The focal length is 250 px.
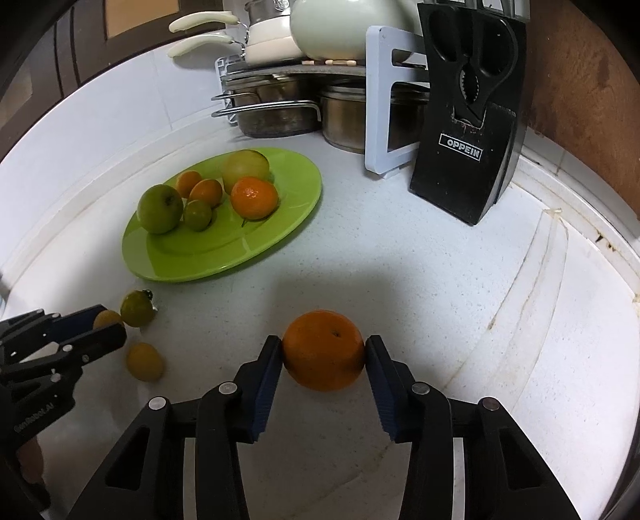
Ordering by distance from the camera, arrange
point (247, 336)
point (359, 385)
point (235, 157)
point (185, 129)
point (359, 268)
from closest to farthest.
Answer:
1. point (359, 385)
2. point (247, 336)
3. point (359, 268)
4. point (235, 157)
5. point (185, 129)

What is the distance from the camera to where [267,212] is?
199 mm

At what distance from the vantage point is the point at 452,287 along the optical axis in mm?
163

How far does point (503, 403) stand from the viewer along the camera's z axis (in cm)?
10.6

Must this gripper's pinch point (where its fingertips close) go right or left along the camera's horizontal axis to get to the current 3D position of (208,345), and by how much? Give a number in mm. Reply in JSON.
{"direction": "left", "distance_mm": 76}

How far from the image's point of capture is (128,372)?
12.8 centimetres

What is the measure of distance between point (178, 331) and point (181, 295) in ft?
0.109

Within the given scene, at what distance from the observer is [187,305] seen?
0.165 m

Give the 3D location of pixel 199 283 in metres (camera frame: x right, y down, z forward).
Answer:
(-0.097, 0.006, 0.177)

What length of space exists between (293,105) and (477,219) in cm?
28.2

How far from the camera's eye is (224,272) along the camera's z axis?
0.600 feet

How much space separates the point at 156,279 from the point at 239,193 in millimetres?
97

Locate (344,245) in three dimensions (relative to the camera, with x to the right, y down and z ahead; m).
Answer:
(0.017, -0.024, 0.194)

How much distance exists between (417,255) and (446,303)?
0.047 meters

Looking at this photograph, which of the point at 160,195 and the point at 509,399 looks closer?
the point at 509,399

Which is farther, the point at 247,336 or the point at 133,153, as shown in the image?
the point at 133,153

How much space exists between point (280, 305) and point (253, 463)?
10.2cm

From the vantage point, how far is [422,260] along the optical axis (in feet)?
0.591

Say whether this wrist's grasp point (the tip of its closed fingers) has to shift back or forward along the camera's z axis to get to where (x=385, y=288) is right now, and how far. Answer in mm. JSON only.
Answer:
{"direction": "forward", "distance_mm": 37}

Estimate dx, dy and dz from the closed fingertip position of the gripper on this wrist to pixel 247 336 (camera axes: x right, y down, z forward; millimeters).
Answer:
(-49, 2, 19)

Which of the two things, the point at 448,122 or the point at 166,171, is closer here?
the point at 448,122

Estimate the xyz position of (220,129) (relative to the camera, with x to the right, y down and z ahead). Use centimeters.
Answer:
(-22.6, -32.1, 44.1)

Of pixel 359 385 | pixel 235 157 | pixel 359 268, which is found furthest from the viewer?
pixel 235 157

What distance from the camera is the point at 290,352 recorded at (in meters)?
0.109

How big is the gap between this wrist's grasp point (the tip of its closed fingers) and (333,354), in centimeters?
2.6

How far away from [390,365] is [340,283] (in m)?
0.088

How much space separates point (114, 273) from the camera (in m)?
0.192
